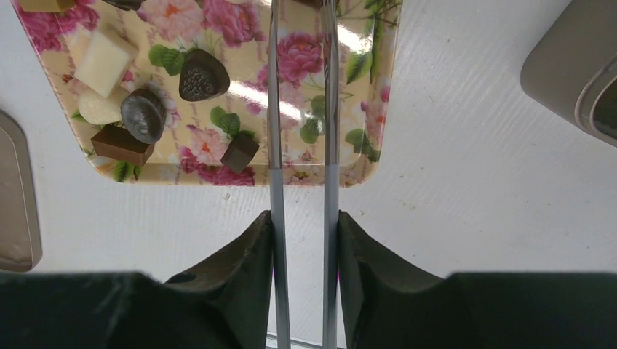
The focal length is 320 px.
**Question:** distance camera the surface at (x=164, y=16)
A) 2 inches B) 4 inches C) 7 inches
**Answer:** C

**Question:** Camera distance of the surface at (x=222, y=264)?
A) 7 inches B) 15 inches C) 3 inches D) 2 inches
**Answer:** C

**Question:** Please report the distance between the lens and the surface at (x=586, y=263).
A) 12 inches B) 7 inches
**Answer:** A

